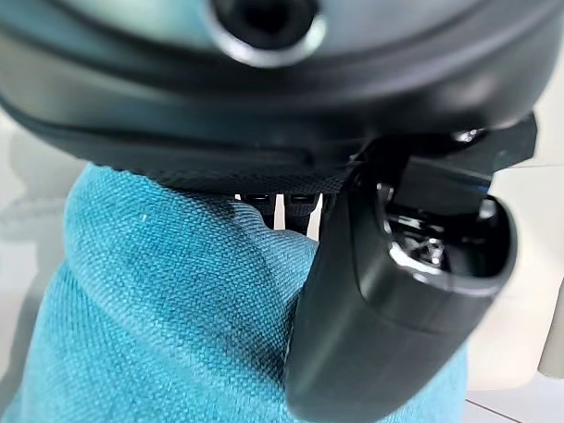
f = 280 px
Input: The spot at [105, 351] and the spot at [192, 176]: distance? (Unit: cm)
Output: 5.8 cm
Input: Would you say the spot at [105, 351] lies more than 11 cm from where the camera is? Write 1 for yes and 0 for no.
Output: 0
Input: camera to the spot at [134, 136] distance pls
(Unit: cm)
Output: 6.5 cm
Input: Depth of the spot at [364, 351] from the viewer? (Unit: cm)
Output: 7.8 cm
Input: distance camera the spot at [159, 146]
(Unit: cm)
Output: 6.6 cm
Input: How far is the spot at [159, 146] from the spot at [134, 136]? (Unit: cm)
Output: 0.5 cm
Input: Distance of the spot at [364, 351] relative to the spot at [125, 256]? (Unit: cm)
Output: 7.3 cm
